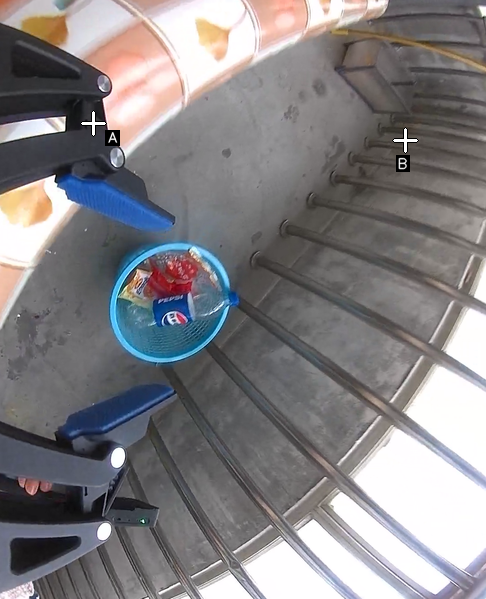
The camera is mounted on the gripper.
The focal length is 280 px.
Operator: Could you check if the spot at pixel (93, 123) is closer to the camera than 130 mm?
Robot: yep
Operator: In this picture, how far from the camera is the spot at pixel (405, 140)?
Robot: 871 mm
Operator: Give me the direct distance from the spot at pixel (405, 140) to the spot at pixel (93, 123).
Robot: 1262 mm
